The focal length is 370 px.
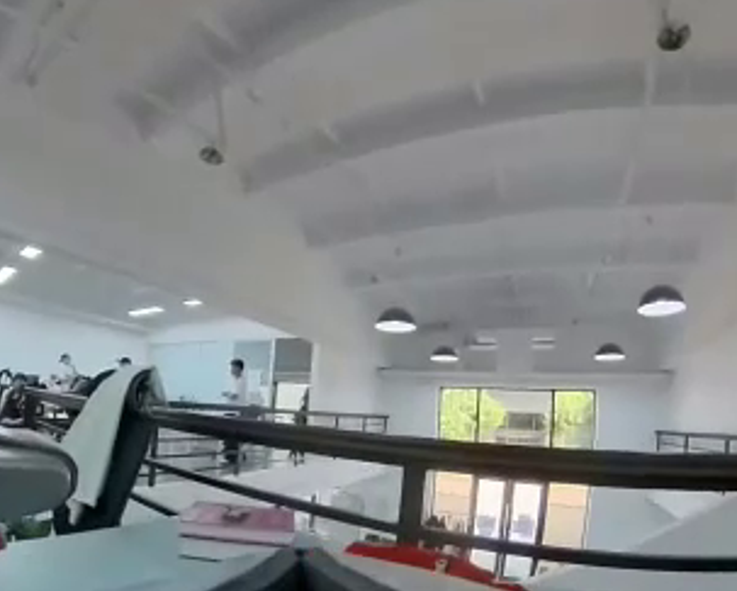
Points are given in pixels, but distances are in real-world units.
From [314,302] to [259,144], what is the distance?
2702 mm

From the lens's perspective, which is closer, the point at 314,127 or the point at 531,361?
the point at 314,127

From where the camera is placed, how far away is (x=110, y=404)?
0.960 m

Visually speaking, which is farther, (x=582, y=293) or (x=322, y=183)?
(x=582, y=293)

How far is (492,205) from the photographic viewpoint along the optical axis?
479.9cm

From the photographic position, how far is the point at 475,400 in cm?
698.8

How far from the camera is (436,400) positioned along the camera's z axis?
7.122m

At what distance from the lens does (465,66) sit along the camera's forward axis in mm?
3032

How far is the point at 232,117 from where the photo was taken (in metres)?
3.499

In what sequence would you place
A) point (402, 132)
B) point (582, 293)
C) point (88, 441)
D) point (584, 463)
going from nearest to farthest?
point (584, 463)
point (88, 441)
point (402, 132)
point (582, 293)

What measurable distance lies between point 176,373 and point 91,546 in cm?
646.0

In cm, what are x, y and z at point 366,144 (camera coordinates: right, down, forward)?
(0.4, -159.3, 390.9)

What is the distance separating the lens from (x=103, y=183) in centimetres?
293.5

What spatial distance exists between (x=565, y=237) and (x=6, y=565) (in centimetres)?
599.1

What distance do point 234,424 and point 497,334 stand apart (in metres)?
6.396

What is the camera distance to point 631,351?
242.50 inches

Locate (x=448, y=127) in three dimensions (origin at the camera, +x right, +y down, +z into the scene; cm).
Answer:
(79.4, -162.4, 357.6)

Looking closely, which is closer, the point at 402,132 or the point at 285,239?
the point at 402,132

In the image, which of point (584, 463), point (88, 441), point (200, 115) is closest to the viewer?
point (584, 463)

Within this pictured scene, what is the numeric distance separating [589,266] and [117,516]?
19.866ft

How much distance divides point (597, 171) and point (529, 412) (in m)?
4.544

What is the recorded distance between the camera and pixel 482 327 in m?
7.012

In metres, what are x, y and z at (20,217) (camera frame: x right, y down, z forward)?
(-2.770, -0.801, 2.251)
